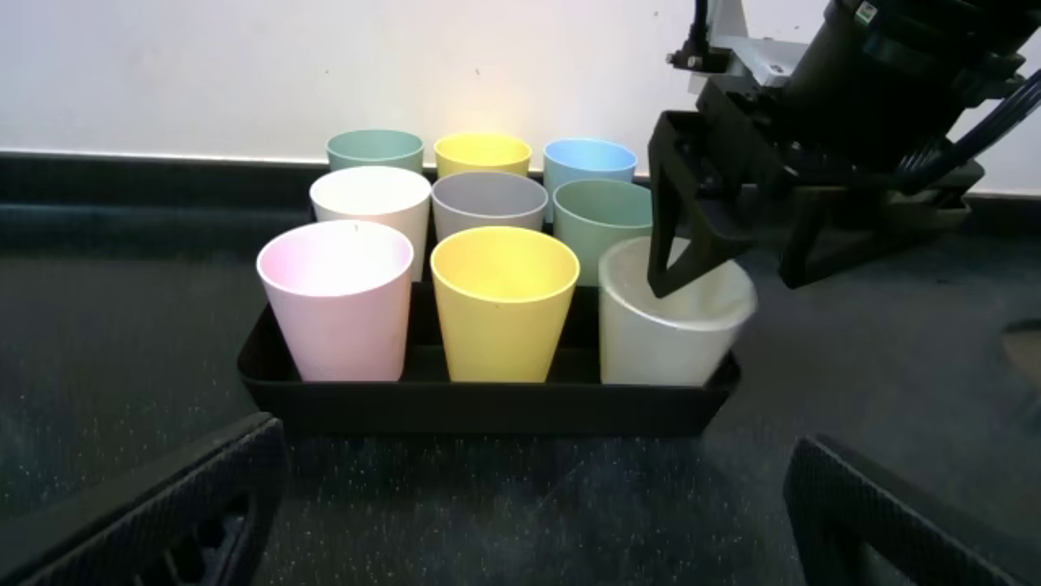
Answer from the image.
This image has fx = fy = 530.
**From the camera, which is not to the right of the other, the white cup at (667, 336) or the pink cup at (334, 266)?**
The pink cup

**Which direction, right or left as seen in the image, should the white cup at (667, 336) be nudged to get it farther from the yellow cup at (505, 267)?**
Right

**For an observer opposite the camera and looking at it, does the pink cup at (334, 266) appear to the left of the blue cup at (602, 157)?**
No

